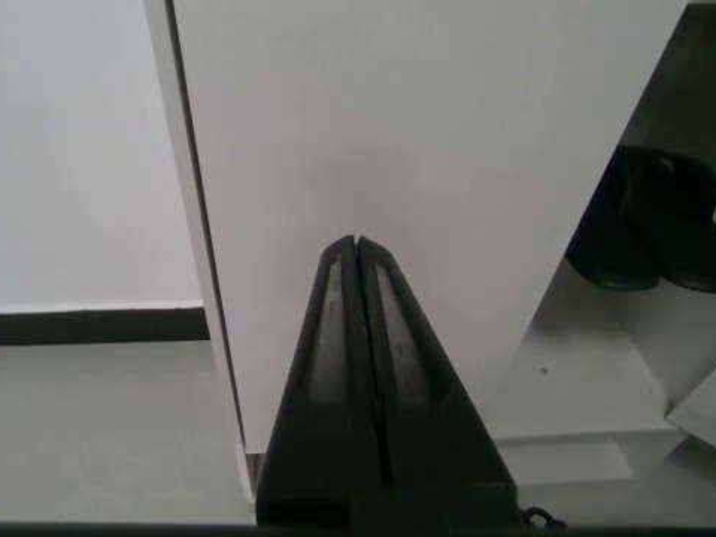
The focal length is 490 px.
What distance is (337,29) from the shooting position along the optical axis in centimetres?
20.7

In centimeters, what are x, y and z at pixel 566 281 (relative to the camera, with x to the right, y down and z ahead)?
(27.2, 1.7, 66.9)

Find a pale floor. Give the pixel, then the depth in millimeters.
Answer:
(18, 433), 588 millimeters

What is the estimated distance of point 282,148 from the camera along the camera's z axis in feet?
0.79

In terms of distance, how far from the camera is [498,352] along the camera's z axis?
1.297ft

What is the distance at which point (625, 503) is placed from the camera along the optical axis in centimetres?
61.7

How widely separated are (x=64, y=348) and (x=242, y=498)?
35.1 centimetres

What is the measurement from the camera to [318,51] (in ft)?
0.70

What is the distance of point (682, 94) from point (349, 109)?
1.518 feet

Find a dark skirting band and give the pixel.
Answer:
(18, 324)

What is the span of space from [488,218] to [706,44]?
0.39m

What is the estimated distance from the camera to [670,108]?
1.801 ft

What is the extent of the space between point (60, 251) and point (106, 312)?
11.0 centimetres

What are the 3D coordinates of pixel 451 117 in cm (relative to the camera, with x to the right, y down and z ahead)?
(4.5, -7.4, 24.6)

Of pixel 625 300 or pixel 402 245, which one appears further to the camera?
pixel 625 300

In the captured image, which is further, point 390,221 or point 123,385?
point 123,385

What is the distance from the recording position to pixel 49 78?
17.63 inches

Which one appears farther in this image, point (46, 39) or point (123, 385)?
point (123, 385)

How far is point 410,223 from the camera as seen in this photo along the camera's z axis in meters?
0.29
